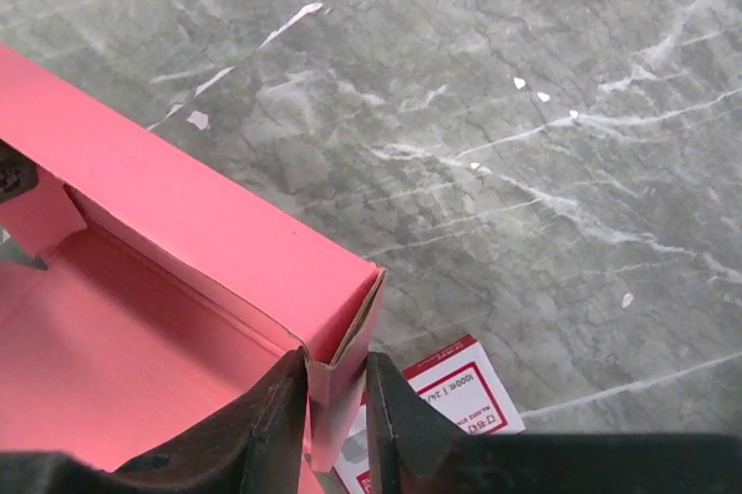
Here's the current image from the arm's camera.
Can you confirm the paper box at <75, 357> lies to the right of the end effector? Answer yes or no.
no
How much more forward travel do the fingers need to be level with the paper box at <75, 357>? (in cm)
2.6 centimeters
